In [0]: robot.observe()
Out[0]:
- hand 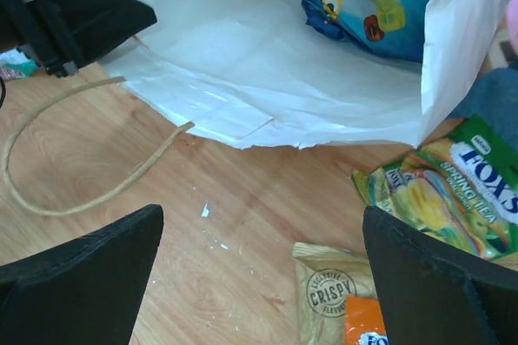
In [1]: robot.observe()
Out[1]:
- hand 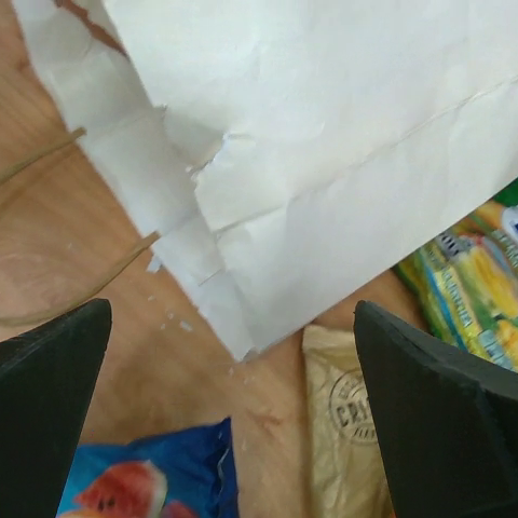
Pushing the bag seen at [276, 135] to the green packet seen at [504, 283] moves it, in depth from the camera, farther
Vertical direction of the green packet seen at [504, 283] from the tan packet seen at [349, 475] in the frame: up
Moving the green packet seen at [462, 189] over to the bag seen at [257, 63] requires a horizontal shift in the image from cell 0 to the left.
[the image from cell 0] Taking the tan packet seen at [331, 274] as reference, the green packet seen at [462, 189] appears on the right side in the photo.
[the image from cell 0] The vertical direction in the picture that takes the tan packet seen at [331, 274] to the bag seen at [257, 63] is up.
